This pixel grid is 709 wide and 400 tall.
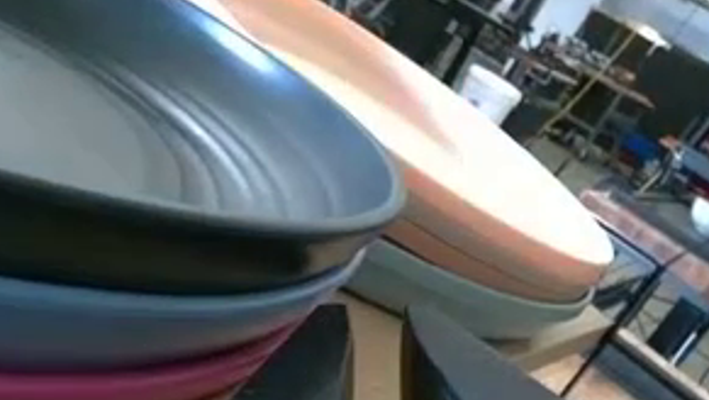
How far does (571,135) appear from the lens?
4.90 metres

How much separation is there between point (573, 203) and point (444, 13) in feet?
15.73

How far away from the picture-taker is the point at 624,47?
186.25 inches

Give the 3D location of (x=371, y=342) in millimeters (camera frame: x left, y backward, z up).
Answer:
(-4, -207, -37)

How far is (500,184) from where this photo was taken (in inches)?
13.01

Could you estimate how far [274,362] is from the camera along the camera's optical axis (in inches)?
3.31

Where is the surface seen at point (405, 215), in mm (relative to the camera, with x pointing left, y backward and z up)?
(-13, -208, -4)

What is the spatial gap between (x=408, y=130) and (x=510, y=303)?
0.12 metres

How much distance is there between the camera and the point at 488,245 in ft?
0.71

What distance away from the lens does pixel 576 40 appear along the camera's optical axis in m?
4.83

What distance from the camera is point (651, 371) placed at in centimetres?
78.2

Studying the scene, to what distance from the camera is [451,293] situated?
22.3 centimetres

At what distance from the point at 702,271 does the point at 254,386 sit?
195.3 centimetres

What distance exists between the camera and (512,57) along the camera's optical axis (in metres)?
4.90

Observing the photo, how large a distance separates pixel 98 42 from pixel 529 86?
4.90 metres

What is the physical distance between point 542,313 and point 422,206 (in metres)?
0.07

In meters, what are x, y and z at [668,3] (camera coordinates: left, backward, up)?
(-1.806, -4.649, 1.132)
